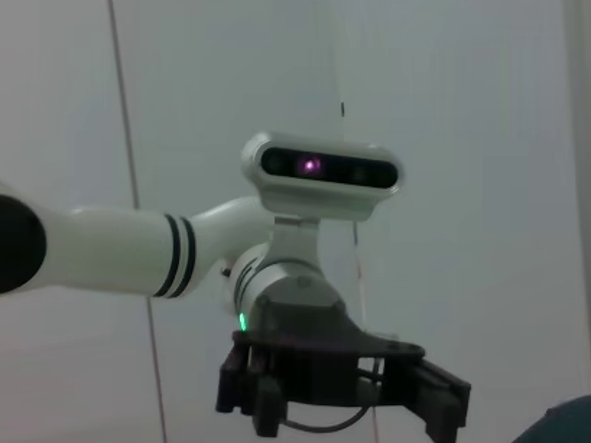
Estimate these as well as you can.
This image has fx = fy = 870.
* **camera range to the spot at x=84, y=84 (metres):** 1.31
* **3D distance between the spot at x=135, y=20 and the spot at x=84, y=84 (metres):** 0.12
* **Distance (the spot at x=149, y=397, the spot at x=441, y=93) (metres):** 0.66
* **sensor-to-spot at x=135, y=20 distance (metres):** 1.32
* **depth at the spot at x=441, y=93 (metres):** 1.33
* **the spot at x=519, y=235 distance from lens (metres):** 1.33
